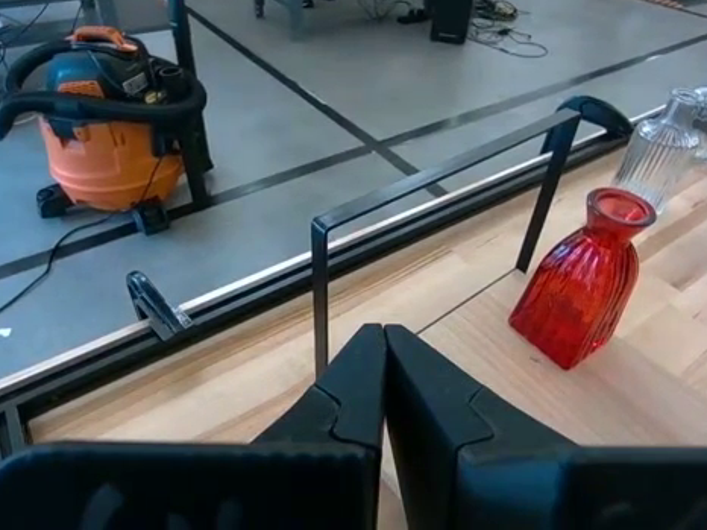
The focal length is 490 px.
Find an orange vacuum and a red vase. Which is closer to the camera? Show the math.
Orange vacuum: at (119, 104), depth ~ 153.1 cm
Red vase: at (571, 307), depth ~ 30.9 cm
Comparison: 30.9 < 153.1
Closer to the camera: red vase
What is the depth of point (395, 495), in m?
0.299
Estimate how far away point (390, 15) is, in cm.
381.8
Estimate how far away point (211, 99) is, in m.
2.668
